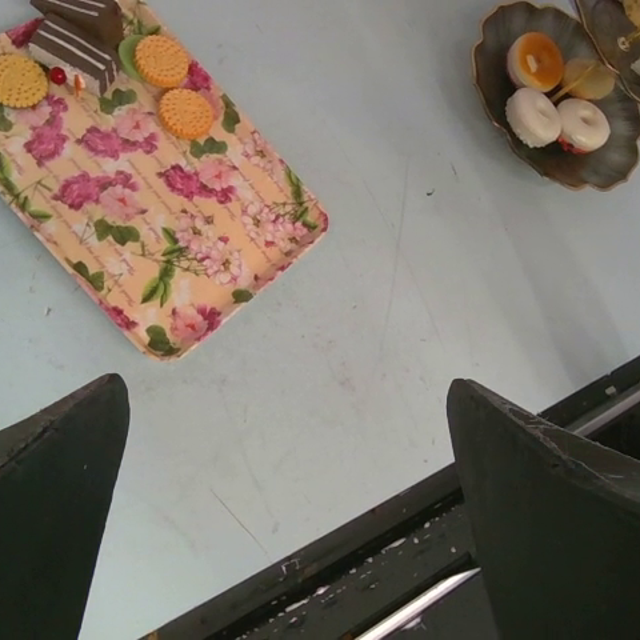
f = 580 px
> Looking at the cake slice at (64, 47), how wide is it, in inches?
Approximately 1.8 inches.
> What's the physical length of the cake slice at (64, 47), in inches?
Approximately 2.7 inches.
